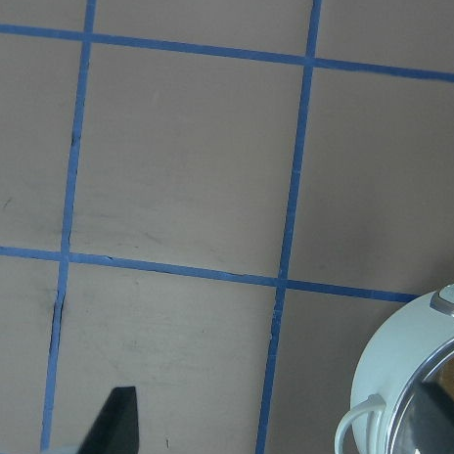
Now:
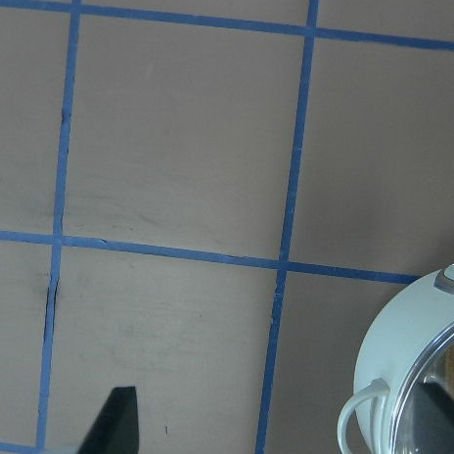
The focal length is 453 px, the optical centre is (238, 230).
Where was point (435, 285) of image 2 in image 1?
[431, 305]
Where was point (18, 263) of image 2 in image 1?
[26, 279]
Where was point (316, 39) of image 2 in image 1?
[315, 69]
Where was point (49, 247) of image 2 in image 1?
[56, 263]
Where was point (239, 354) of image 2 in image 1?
[239, 370]
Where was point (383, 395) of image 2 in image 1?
[379, 410]
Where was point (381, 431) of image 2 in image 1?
[376, 446]
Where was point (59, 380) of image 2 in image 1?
[63, 393]
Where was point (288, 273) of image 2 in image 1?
[287, 290]
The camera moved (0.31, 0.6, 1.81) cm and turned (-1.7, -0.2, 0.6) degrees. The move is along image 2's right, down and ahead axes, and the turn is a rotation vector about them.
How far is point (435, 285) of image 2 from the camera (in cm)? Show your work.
In image 1: (431, 305)
Lens distortion: small
Without the rotation = (431, 305) rotated by (1.7, 0.2, -0.6) degrees = (433, 289)
Disparity in y = 289 − 285 = 4 px, too small to triangulate
Estimated depth ≈ 39.7 cm
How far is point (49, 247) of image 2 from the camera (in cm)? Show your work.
In image 1: (56, 263)
Lens distortion: small
Without the rotation = (56, 263) rotated by (1.7, 0.2, -0.6) degrees = (58, 251)
Disparity in x = 58 − 49 = 9 px, too small to triangulate
Estimated depth ≈ 48.0 cm
